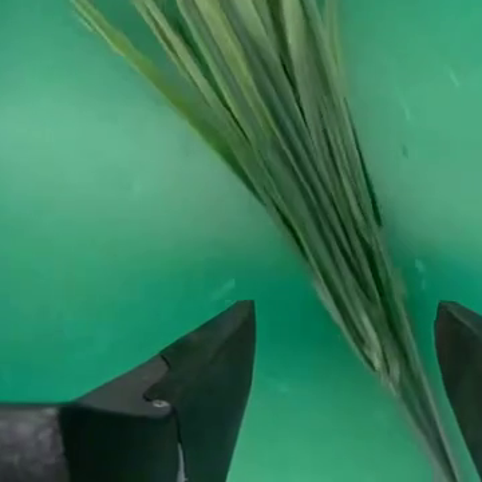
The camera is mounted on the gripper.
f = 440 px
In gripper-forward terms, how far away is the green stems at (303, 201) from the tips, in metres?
Around 0.016 m forward.
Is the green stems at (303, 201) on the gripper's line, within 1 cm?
No
